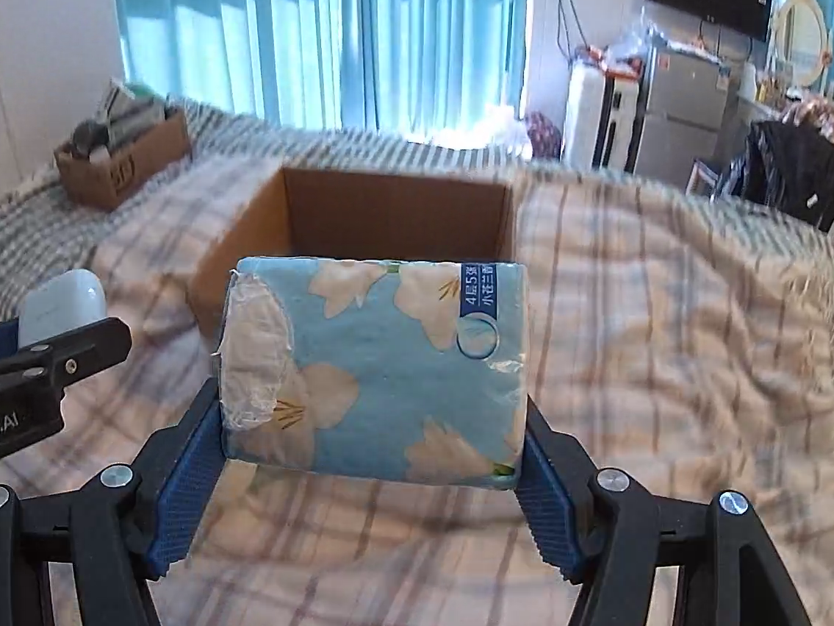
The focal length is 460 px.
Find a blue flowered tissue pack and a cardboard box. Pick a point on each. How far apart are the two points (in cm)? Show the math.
Blue flowered tissue pack: at (359, 370), depth ≈ 9.7 cm
Cardboard box: at (94, 184), depth ≈ 61.9 cm
Gap in the image plane ≈ 45.7 cm
Depth gap = 61.9 − 9.7 = 52.2 cm
Straight-line distance = √(gap in the image plane² + depth gap²) = √(45.7² + 52.2²) = 69.4 cm
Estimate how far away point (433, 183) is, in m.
0.400
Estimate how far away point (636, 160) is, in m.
1.720
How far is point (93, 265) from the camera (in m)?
0.467
